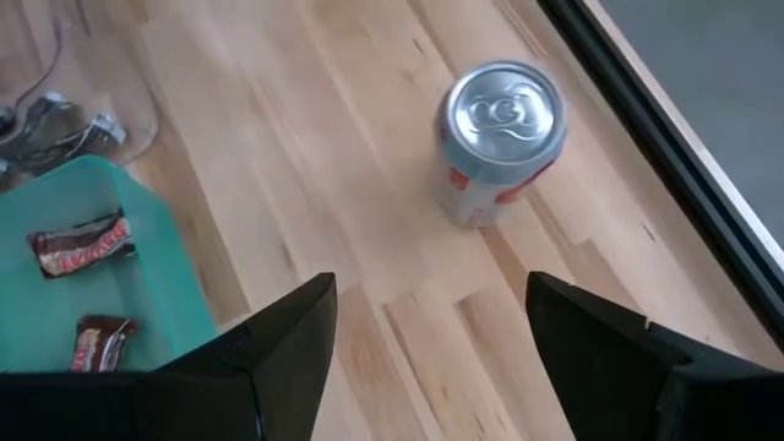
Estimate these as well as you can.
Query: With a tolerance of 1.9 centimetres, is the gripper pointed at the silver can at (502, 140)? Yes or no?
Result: No.
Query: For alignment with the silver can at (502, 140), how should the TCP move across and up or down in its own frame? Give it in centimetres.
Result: Right: 3.7 centimetres, then up: 2.6 centimetres.
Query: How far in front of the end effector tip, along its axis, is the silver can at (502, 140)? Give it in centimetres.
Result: 8.9 centimetres.
